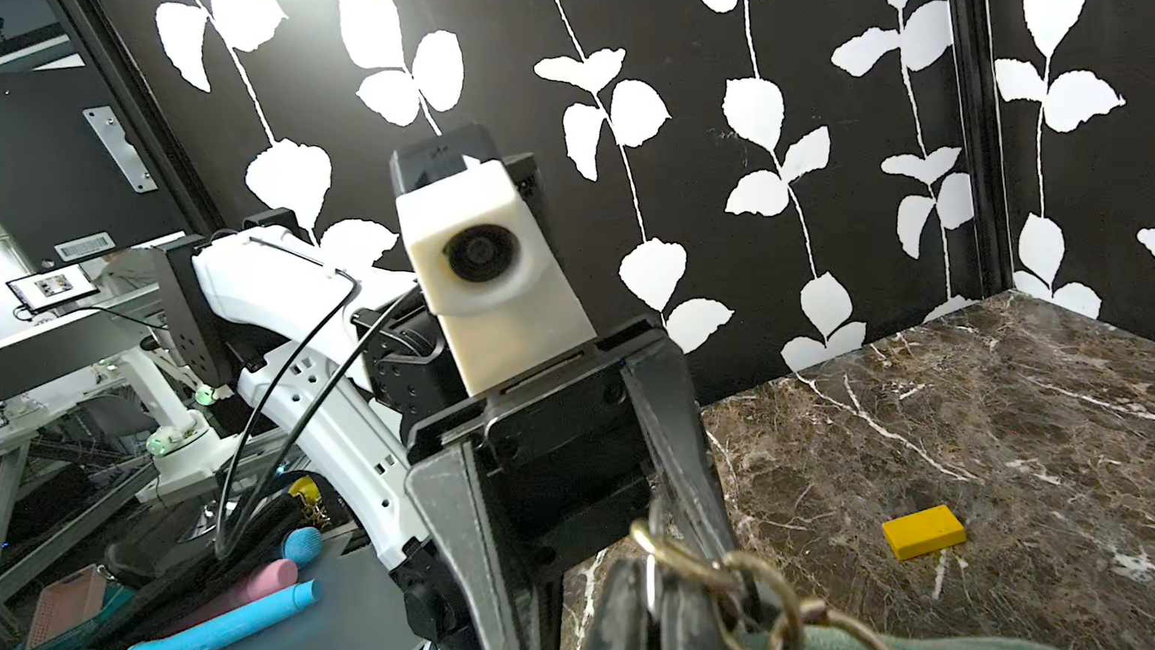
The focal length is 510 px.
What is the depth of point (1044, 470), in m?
0.468
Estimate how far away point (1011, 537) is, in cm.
42.3
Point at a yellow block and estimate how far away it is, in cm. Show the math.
Position in the image: (923, 532)
Opposite edges: (888, 544), (959, 521)
Size in pixels = sqrt((959 - 888)**2 + (544 - 521)**2) = 75 px
Real size ~ 6.3 cm
Depth = focal length * real size / size in pixels = 510 * 6.3 / 75 = 42.8 cm
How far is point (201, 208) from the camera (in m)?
0.626
